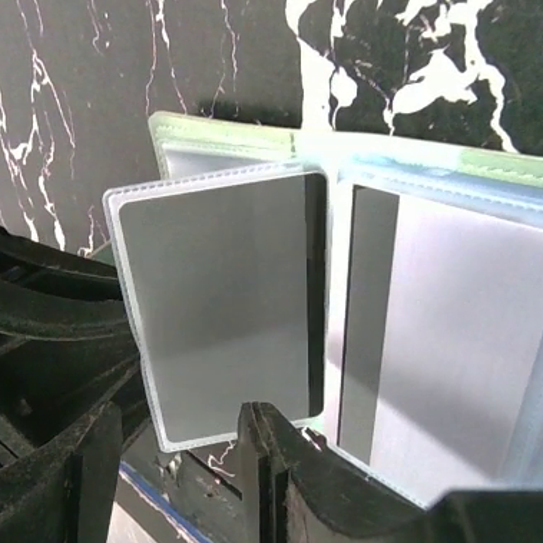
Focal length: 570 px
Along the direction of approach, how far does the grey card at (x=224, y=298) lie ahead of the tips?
roughly 29 mm
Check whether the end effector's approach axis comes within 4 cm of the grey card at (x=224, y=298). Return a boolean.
true
